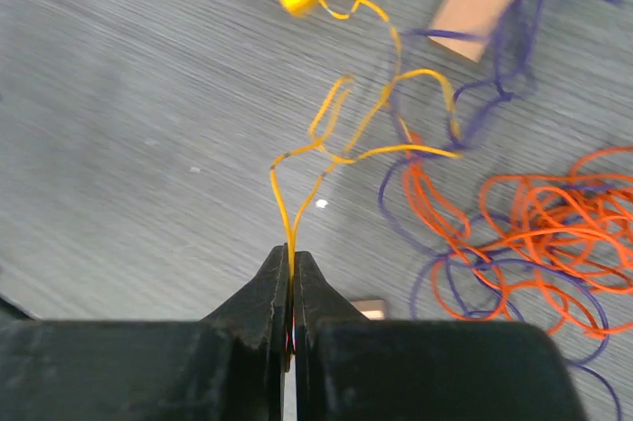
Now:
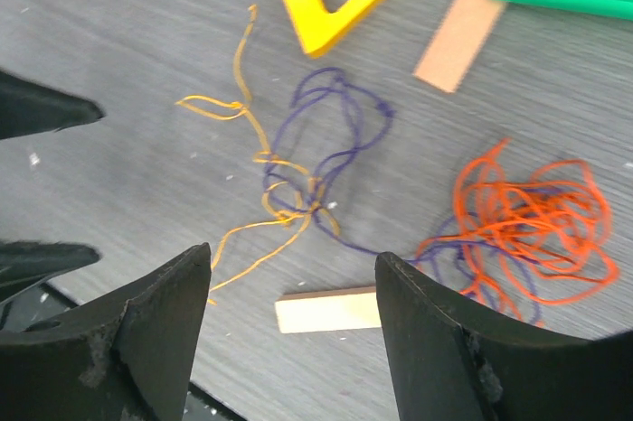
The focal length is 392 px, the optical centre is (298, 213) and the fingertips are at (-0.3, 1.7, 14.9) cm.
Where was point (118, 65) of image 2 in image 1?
[50, 27]
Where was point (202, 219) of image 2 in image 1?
[165, 219]
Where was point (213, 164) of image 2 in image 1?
[175, 153]
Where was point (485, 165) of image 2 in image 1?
[513, 154]
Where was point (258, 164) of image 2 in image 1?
[229, 154]
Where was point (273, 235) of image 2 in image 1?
[252, 240]
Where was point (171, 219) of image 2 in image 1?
[128, 220]
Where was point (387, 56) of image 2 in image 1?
[391, 12]
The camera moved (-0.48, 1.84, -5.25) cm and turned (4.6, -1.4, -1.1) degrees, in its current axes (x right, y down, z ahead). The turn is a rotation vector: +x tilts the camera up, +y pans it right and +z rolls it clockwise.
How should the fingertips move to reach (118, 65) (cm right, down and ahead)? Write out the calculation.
Same point in image 1: (50, 27)
Lens distortion: small
With the camera's turn undone = (50, 27) rotated by (-4.6, 1.4, 1.1) degrees = (74, 62)
Parallax in x = 74 - 118 = -44 px
Pixels from centre = 74 - 298 = -224 px
Depth = (focal length * move right - pixels from centre * move ahead) / parallax = (392 * (-0.48) - (-224) * (-5.25)) / (-44) = (-188.16 - 1176) / (-44) = -1364.16 / (-44) = 31.0 cm
Right of the camera ≈ -14.5 cm
Down from the camera ≈ -11.9 cm
From the fingertips = (right, down, depth) - fingertips = (-14.5, -11.9, 31.0) - (-0.3, 1.7, 14.9) = (-14.2, -13.6, 16.1) cm
Between the fingers? no
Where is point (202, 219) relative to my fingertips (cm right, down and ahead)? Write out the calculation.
Same point in image 1: (165, 219)
Lens distortion: small
With the camera's turn undone = (165, 219) rotated by (-4.6, 1.4, 1.1) degrees = (175, 248)
Parallax in y = 248 - 219 = 29 px
Pixels from centre = 248 - 213 = 35 px
Depth = (focal length * move down - pixels from centre * move ahead) / parallax = (392 * 1.84 - 35 * (-5.25)) / 29 = (721.28 - (-183.75)) / 29 = 905.03 / 29 = 31.2 cm
Right of the camera = (x - centre x) * depth / focal length = (202 - 298) * 31.2 / 392 = -7.6 cm
Down from the camera = (y - centre y) * depth / focal length = (219 - 213) * 31.2 / 392 = 0.5 cm
From the fingertips = (right, down, depth) - fingertips = (-7.6, 0.5, 31.2) - (-0.3, 1.7, 14.9) = (-7.3, -1.2, 16.3) cm
Between the fingers? no
